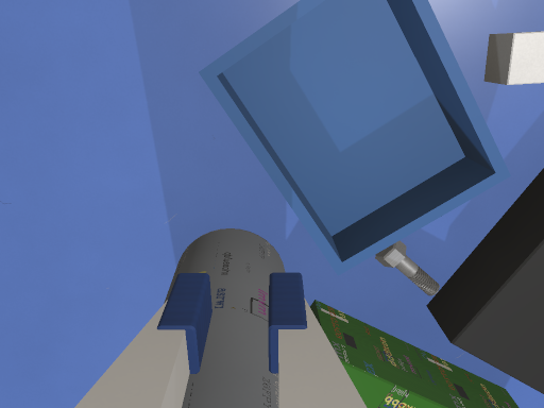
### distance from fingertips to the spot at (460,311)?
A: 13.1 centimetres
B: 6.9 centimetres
A

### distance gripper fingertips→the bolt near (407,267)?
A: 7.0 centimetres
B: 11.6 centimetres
B

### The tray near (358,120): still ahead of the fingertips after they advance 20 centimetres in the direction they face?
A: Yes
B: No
B

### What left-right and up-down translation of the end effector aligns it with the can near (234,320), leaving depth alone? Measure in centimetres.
Left by 0.3 centimetres, then down by 1.8 centimetres

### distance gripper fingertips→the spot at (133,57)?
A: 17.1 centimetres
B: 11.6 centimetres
B

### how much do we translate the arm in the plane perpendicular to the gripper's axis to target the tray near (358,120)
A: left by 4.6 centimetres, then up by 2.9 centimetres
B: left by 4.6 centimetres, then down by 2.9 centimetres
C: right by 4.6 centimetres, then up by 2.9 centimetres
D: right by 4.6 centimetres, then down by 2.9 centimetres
C

